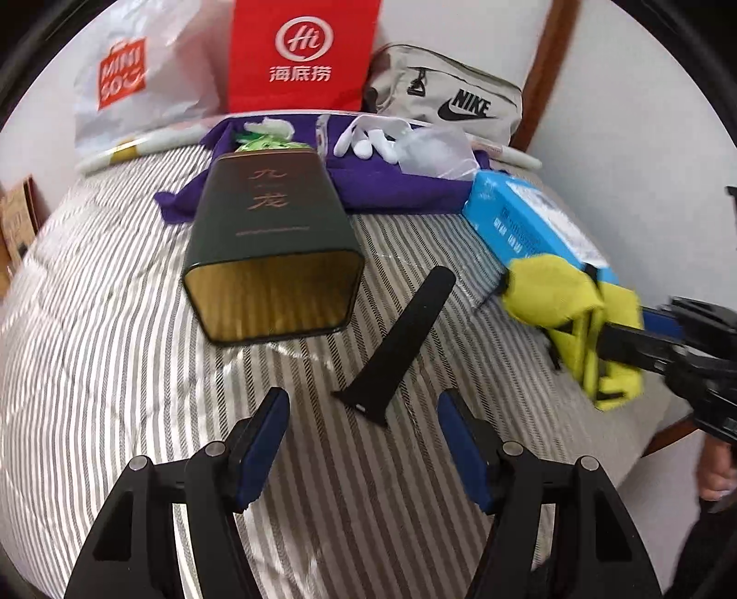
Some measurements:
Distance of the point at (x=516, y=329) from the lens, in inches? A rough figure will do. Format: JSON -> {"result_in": 8}
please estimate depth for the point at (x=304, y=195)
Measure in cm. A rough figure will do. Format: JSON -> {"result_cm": 13}
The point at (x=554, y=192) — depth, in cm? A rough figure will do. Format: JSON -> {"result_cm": 47}
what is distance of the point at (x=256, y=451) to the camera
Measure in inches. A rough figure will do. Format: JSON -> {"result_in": 3}
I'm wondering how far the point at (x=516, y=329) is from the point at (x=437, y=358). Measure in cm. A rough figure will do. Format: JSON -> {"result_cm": 8}
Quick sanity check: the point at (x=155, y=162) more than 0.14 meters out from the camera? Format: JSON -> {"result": true}
